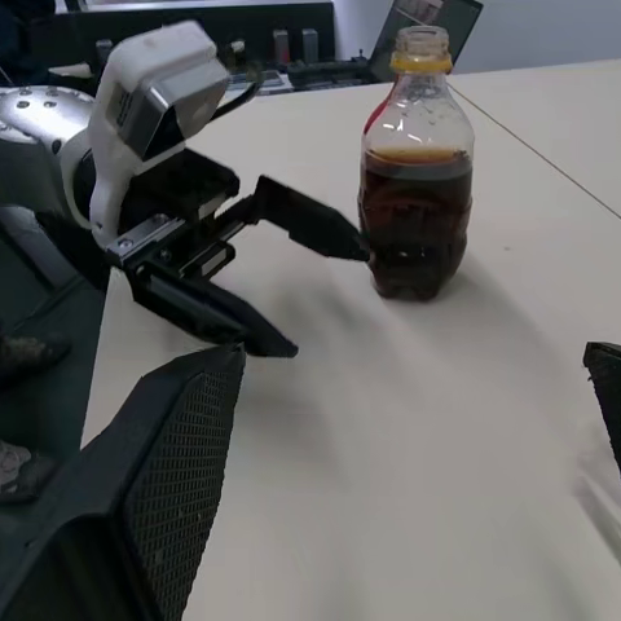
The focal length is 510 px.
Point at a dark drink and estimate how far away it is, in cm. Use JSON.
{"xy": [410, 225], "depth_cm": 29.9}
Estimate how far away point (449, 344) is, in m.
0.300
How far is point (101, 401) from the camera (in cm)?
26.3
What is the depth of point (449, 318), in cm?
31.8
